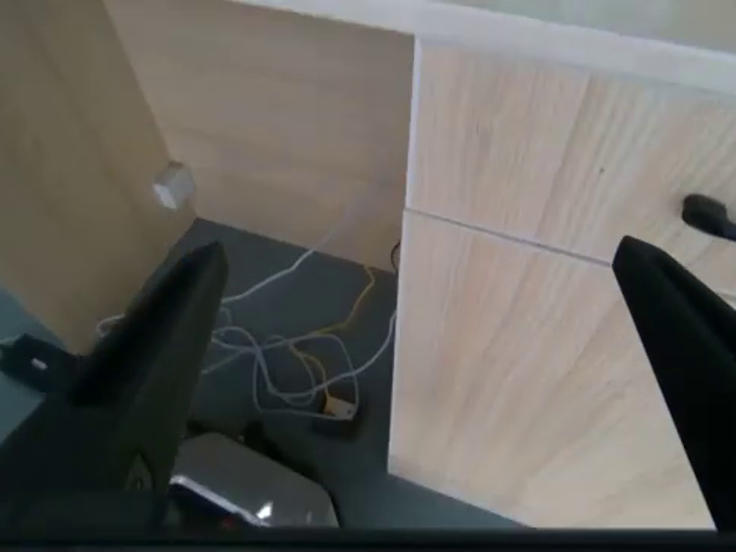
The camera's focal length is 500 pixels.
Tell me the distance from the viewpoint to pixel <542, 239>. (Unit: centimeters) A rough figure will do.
34 cm
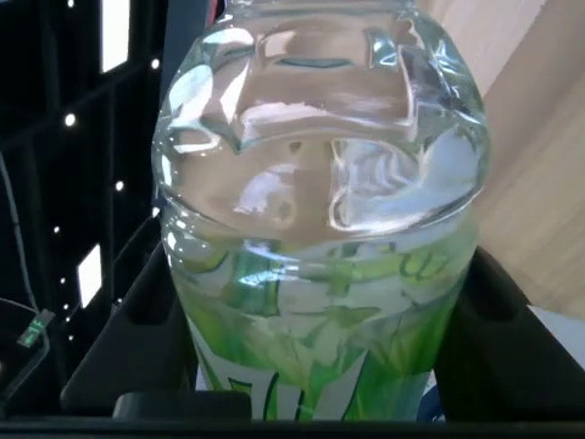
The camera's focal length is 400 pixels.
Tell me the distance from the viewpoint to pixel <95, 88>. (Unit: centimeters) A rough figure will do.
308 cm
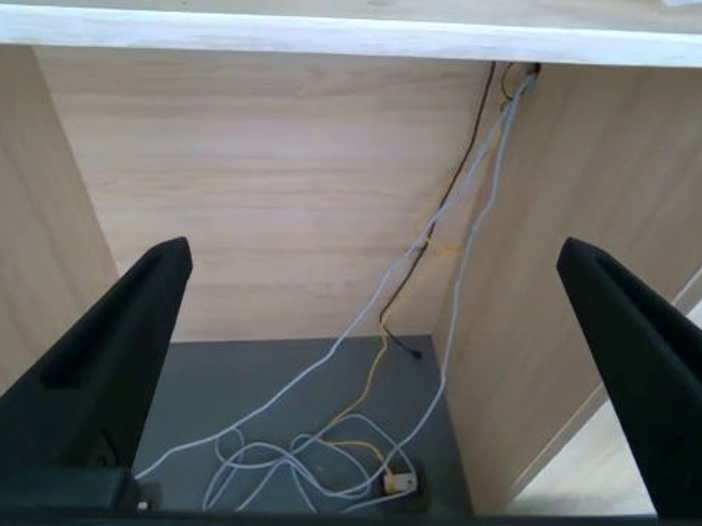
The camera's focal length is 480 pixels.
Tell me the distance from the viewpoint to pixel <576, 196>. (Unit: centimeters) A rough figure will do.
66 cm
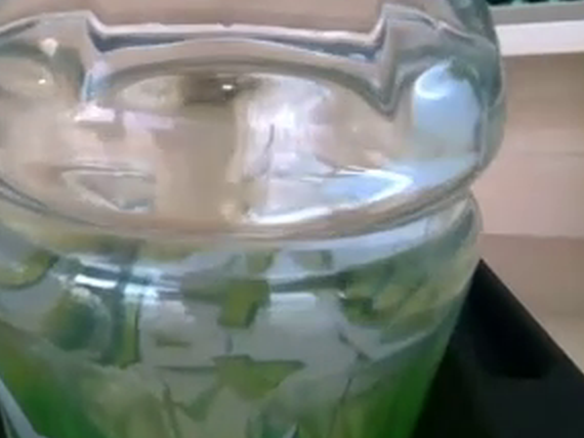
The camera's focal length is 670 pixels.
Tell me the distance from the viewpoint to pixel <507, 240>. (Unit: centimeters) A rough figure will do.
60 cm
